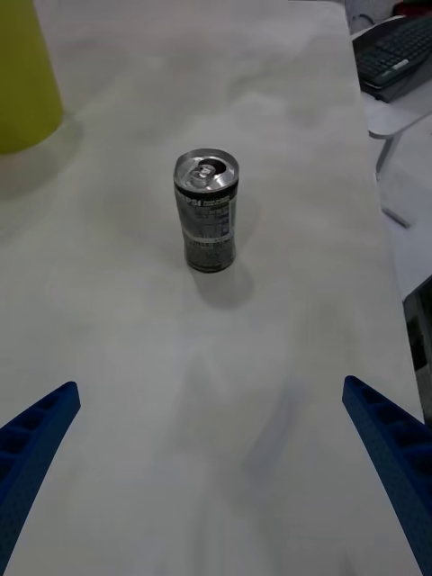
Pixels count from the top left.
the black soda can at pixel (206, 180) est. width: 4.7 centimeters
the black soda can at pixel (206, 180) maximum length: 11.1 centimeters
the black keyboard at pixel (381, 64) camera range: 88.6 centimeters
